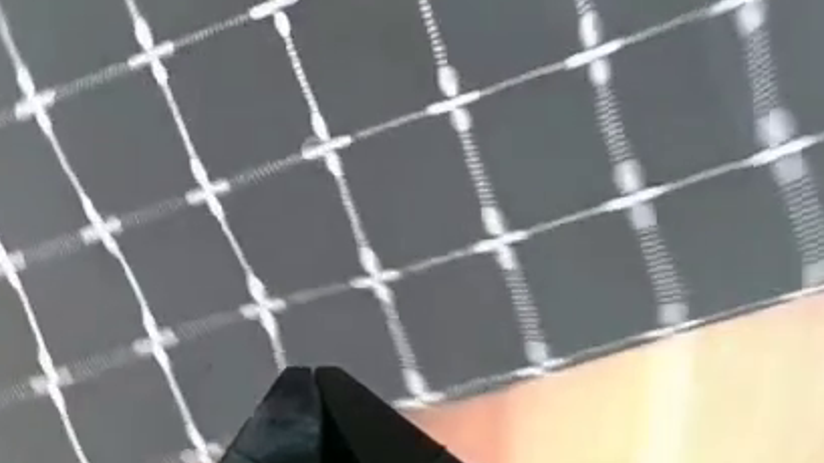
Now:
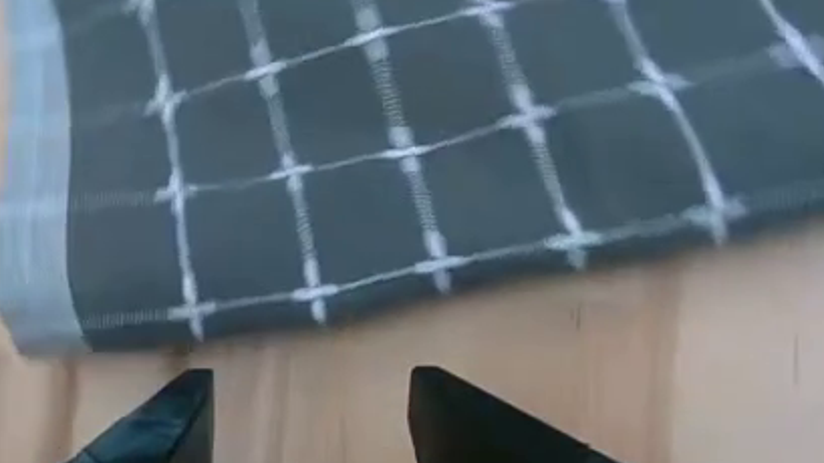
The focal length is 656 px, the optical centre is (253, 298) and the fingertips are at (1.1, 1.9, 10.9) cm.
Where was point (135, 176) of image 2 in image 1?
[5, 361]
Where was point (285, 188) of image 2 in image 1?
[155, 359]
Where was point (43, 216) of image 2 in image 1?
out of view
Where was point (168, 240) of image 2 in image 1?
[60, 436]
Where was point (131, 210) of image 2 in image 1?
[15, 407]
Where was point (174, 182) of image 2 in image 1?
[45, 365]
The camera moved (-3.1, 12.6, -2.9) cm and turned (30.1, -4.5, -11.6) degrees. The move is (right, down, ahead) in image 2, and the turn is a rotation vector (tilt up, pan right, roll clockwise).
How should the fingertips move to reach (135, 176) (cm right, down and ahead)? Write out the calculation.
Same point in image 1: (5, 361)
Lens distortion: small
With the camera's turn undone = (5, 361) rotated by (-30.1, 4.5, 11.6) degrees = (-26, 694)
Shift in y = 694 - 176 = 518 px
Pixels from centre = 694 - 298 = 396 px
Depth = (focal length × move down - pixels from centre × move ahead) / shift = (656 × 12.6 - 396 × (-2.9)) / 518 = (8265.6 - (-1148.4)) / 518 = 9414 / 518 = 18.2 cm
Right of the camera = (x - centre x) × depth / focal length = (135 - 253) × 18.2 / 656 = -3.3 cm
Down from the camera = (y - centre y) × depth / focal length = (176 - 298) × 18.2 / 656 = -3.4 cm
Offset = (right, down, depth) - fingertips = (-3.3, -3.4, 18.2) - (1.1, 1.9, 10.9) = (-4.4, -5.3, 7.3) cm
Is that point where the fingertips would close? no
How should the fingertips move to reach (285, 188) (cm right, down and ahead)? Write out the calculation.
Same point in image 1: (155, 359)
Lens distortion: small
With the camera's turn undone = (155, 359) rotated by (-30.1, 4.5, 11.6) degrees = (141, 736)
Shift in y = 736 - 188 = 548 px
Pixels from centre = 736 - 298 = 438 px
Depth = (focal length × move down - pixels from centre × move ahead) / shift = (656 × 12.6 - 438 × (-2.9)) / 548 = (8265.6 - (-1270.2)) / 548 = 9535.8 / 548 = 17.4 cm
Right of the camera = (x - centre x) × depth / focal length = (285 - 253) × 17.4 / 656 = 0.8 cm
Down from the camera = (y - centre y) × depth / focal length = (188 - 298) × 17.4 / 656 = -2.9 cm
Offset = (right, down, depth) - fingertips = (0.8, -2.9, 17.4) - (1.1, 1.9, 10.9) = (-0.3, -4.8, 6.5) cm
Is that point where the fingertips would close? no
